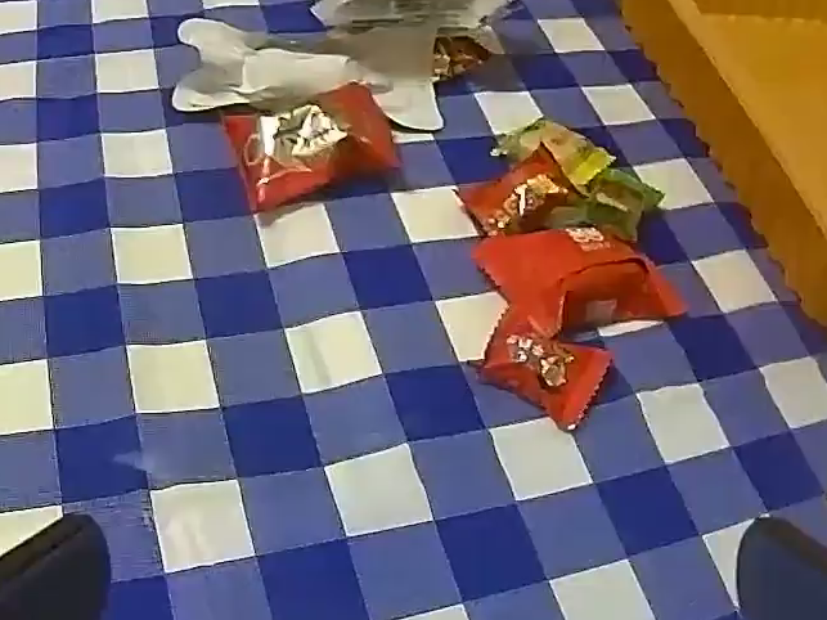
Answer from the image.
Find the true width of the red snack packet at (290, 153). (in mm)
~33 mm
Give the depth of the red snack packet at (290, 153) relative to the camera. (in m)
~0.366 m
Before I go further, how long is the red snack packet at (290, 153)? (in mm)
~62 mm
